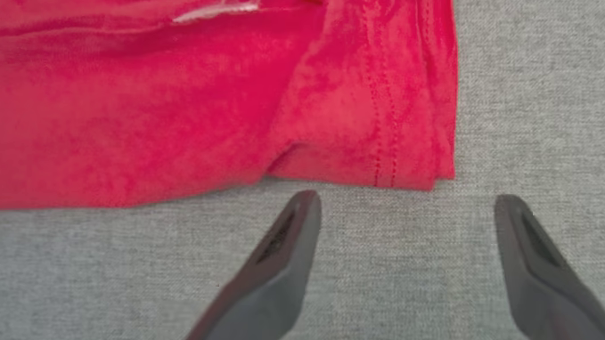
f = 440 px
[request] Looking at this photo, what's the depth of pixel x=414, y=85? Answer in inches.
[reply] 5in
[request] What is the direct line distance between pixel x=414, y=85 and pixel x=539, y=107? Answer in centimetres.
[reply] 5cm
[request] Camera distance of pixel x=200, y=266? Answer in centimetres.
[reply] 16cm
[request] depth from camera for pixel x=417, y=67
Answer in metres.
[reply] 0.13m
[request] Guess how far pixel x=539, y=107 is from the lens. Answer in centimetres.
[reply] 14cm
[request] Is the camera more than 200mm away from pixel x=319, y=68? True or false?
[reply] false
